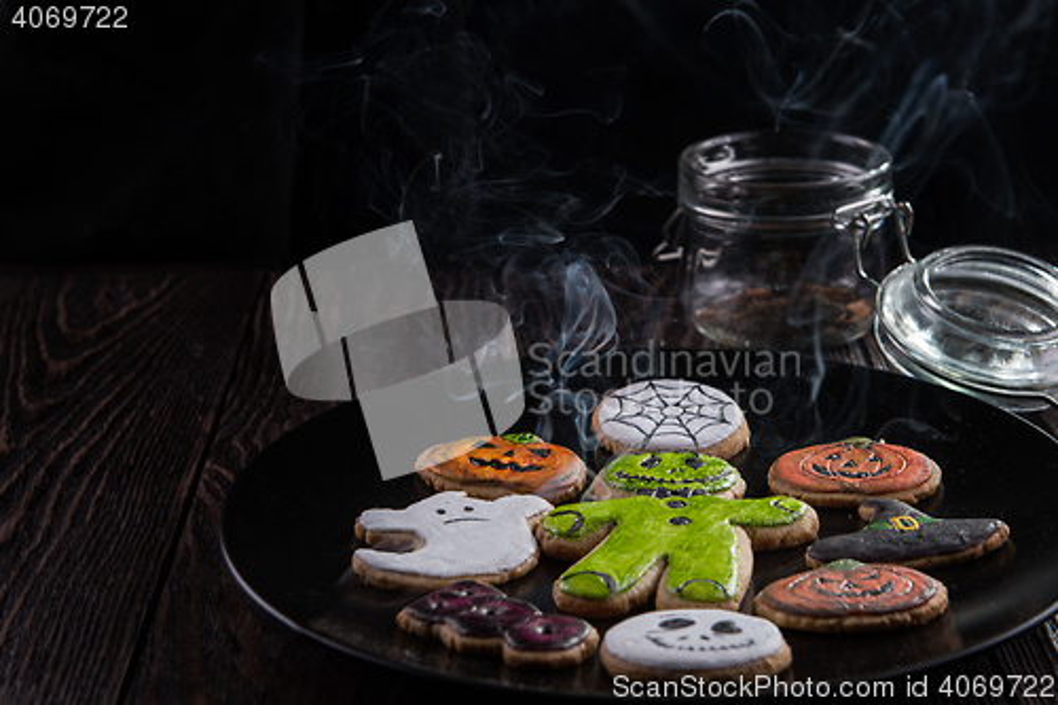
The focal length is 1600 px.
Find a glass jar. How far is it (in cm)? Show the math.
Position in the image: (783, 236)
Edge pixels: (684, 297), (891, 170)
Apparent size = √((891 - 684)² + (297 - 170)²) = 243 px
Actual size ≈ 11.2 cm
Depth = focal length × actual size / apparent size = 1600 × 11.2 / 243 = 73.7 cm
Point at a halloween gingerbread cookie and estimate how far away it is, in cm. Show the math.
Position in the image: (665, 549)
Edge pixels: (546, 553), (817, 528)
Apparent size = √((817 - 546)² + (553 - 528)²) = 272 px
Actual size ≈ 8.6 cm
Depth = focal length × actual size / apparent size = 1600 × 8.6 / 272 = 50.6 cm
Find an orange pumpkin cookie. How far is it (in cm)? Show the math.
Position in the image: (853, 598)
Edge pixels: (754, 602), (946, 595)
Apparent size = √((946 - 754)² + (602 - 595)²) = 192 px
Actual size ≈ 5.7 cm
Depth = focal length × actual size / apparent size = 1600 × 5.7 / 192 = 47.5 cm
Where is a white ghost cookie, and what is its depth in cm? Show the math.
Position in the image: (451, 540)
Edge pixels: (354, 553), (551, 509)
Apparent size = √((551 - 354)² + (553 - 509)²) = 202 px
Actual size ≈ 6.6 cm
Depth = focal length × actual size / apparent size = 1600 × 6.6 / 202 = 52.3 cm
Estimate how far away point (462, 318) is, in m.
0.79
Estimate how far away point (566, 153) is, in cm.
88.1
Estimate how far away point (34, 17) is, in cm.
84.5
